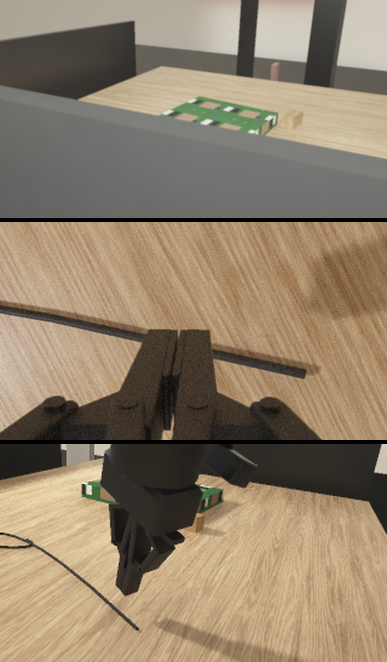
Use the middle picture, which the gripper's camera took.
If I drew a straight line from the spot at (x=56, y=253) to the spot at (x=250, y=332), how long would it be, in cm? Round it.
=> 8 centimetres.
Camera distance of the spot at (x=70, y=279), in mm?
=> 188 millimetres.
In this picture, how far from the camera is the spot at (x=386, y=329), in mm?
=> 151 millimetres.
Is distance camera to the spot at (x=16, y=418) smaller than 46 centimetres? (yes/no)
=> Yes.
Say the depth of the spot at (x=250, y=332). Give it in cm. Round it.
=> 17 centimetres.
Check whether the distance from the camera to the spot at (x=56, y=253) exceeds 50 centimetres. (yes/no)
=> No.
